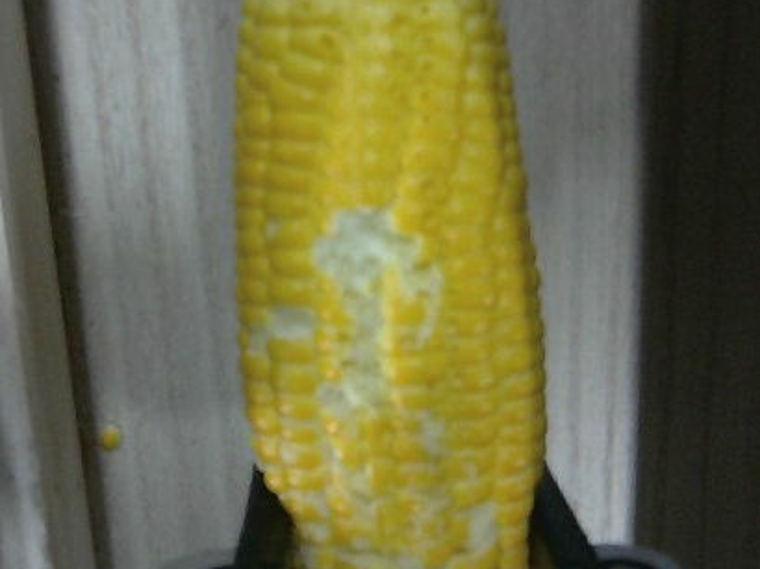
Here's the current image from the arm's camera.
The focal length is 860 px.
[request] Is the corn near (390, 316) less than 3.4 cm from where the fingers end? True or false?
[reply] false
